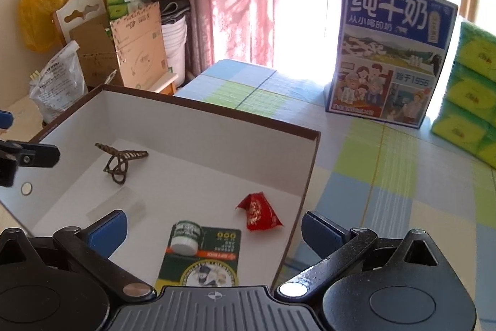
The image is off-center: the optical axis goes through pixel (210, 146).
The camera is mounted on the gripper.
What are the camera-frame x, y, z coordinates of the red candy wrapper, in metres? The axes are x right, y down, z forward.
(0.055, 0.078, 0.308)

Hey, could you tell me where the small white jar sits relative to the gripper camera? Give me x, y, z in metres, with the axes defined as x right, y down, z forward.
(-0.031, 0.104, 0.291)

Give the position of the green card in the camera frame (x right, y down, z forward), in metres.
(-0.010, 0.134, 0.296)

